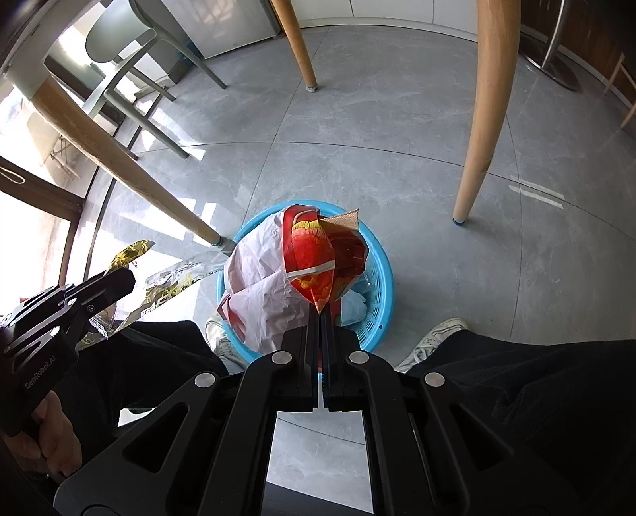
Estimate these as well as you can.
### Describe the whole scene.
A black gripper holds a red wrapper over a round plastic basket with rubbish in it, on a tiled floor. Wooden furniture legs and a chair stand around it, and sunlight falls across the floor on the left. Someone's legs in dark trousers are visible on both sides, and a hand holds another black device at the left.

### I'd like the distance from the camera to pixel (296,272). A rough figure will do.
12 cm, roughly.

### what is distance of pixel (375,140) to the camera
A rough figure will do.
Roughly 65 cm from the viewpoint.

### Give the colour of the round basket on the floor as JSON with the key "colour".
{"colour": "blue"}

### Identify whichever of pixel (379,238) and pixel (300,181) lies farther from the camera.
Farther: pixel (300,181)

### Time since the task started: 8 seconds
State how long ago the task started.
The task started 8 seconds ago.

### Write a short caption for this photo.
Gripper dropping a wrapper into a bin

### distance camera the point located at (277,274)
A rough figure will do.
Approximately 12 cm.

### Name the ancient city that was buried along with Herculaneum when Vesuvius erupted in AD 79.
Pompeii

